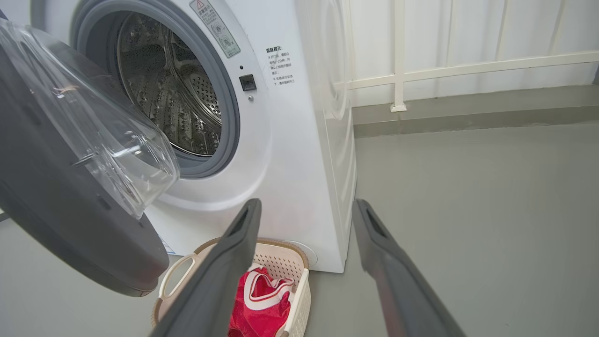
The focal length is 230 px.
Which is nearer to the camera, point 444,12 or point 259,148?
point 259,148

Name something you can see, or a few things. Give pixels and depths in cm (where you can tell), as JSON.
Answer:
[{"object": "steel drum", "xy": [173, 93], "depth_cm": 75.1}, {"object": "clothes", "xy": [259, 304], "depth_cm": 42.8}, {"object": "basket", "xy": [175, 281]}]

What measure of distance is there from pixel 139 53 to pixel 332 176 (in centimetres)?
63.5

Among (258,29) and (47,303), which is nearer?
(258,29)

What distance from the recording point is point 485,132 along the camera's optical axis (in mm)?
963

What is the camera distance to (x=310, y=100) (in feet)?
1.043

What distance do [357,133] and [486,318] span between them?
0.923 metres

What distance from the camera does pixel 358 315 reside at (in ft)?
1.604

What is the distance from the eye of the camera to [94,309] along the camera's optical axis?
0.658 meters

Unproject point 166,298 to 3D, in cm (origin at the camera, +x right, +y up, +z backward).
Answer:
(-27.0, -22.6, -46.6)

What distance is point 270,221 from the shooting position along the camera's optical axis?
49.7 centimetres

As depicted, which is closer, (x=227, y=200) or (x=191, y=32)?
(x=191, y=32)

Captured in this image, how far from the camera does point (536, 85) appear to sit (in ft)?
3.456

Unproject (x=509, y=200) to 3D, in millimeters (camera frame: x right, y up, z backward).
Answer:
(605, -35, -645)

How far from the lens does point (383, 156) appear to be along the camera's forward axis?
0.997m

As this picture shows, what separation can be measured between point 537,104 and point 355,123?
0.754 meters

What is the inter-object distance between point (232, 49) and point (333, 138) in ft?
0.730

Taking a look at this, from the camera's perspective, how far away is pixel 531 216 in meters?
0.582
